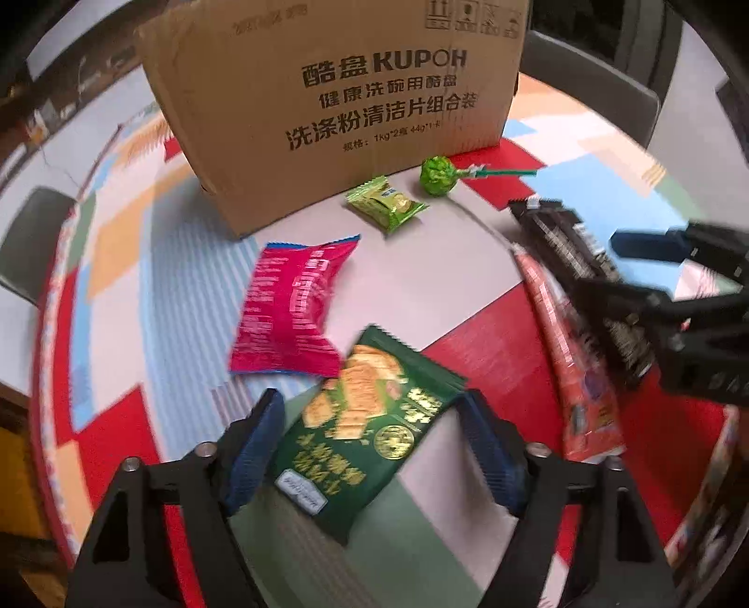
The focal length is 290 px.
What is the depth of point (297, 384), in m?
0.13
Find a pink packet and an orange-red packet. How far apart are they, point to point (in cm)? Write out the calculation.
Pink packet: at (290, 309), depth ≈ 11.5 cm
Orange-red packet: at (571, 356), depth ≈ 11.2 cm
Offset in the image plane ≈ 13.1 cm
Depth offset = 11.5 - 11.2 = 0.3 cm
Total distance = √(offset in the image plane² + depth offset²) = √(13.1² + 0.3²) = 13.1 cm
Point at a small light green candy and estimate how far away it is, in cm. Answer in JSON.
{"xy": [386, 206], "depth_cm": 15.6}
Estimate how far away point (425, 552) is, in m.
0.09
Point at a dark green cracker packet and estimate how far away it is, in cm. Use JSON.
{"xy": [364, 421], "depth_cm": 10.9}
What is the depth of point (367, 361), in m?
0.12
